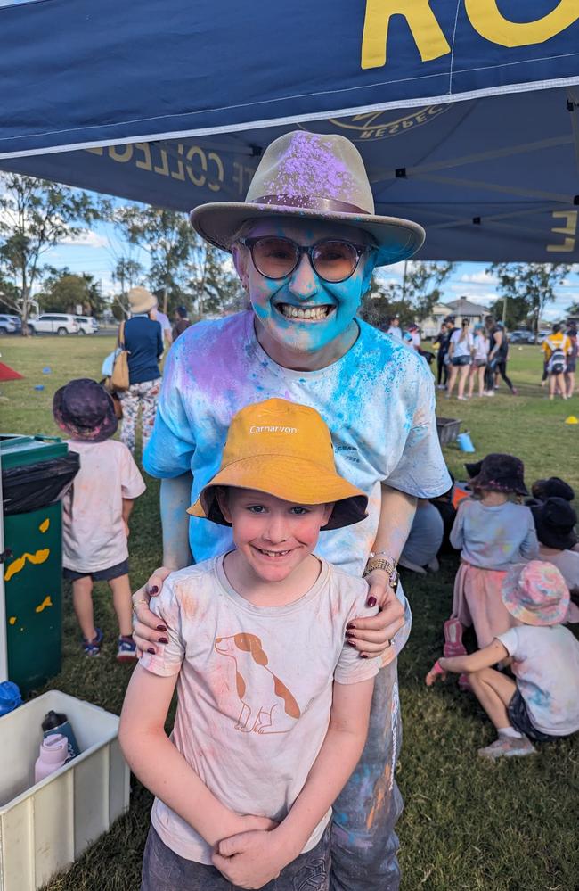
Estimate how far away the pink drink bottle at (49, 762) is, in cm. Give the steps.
Edge pixels: (53, 734), (39, 782)
Actual span: about 17.8 cm
Apparent span = sqrt((53 - 39)^2 + (782 - 734)^2) = 50 px
Focal length: about 590 px
Distance = focal length * actual span / apparent span = 590 * 17.8 / 50 = 210.0 cm
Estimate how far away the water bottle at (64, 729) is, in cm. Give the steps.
Edge pixels: (48, 712), (72, 758)
Actual span: about 19.9 cm
Apparent span = sqrt((72 - 48)^2 + (758 - 712)^2) = 52 px
Distance = focal length * actual span / apparent span = 590 * 19.9 / 52 = 225.8 cm
